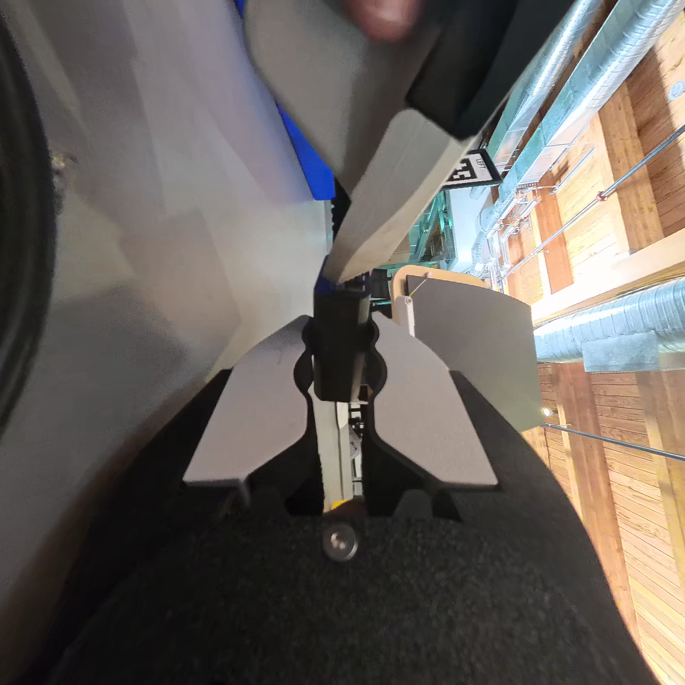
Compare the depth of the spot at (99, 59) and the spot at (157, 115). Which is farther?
the spot at (157, 115)
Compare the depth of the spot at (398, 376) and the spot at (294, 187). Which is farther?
the spot at (294, 187)
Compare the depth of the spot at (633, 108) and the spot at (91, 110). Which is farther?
the spot at (633, 108)
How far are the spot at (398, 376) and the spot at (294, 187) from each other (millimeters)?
~299 millimetres
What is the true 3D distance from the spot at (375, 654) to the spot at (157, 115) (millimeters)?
~159 millimetres
